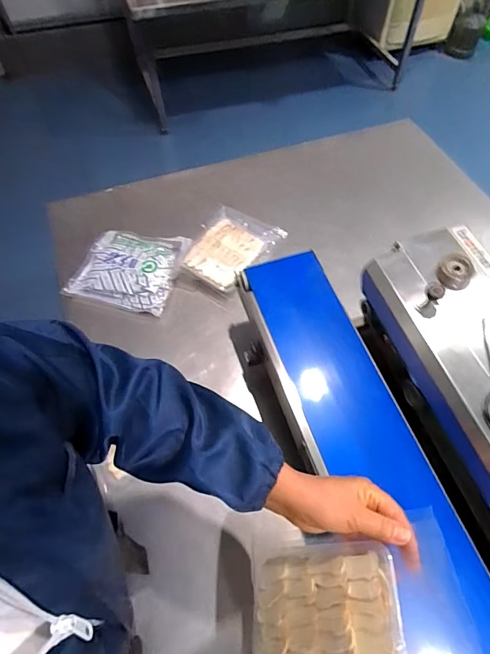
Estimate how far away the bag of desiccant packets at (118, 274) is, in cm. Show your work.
Opposite edges: (62, 293), (191, 240)
True size: about 30.3 cm
Size in the image = sqrt((191 - 62)^2 + (293 - 240)^2) = 139 px
Focal length: about 390 px
Distance = focal length * true size / size in the image = 390 * 30.3 / 139 = 85.0 cm
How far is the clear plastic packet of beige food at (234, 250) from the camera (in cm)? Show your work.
Opposite edges: (256, 219), (204, 282)
True size: about 18.7 cm
Size in the image = sqrt((256 - 204)^2 + (282 - 219)^2) = 82 px
Distance = focal length * true size / size in the image = 390 * 18.7 / 82 = 88.9 cm
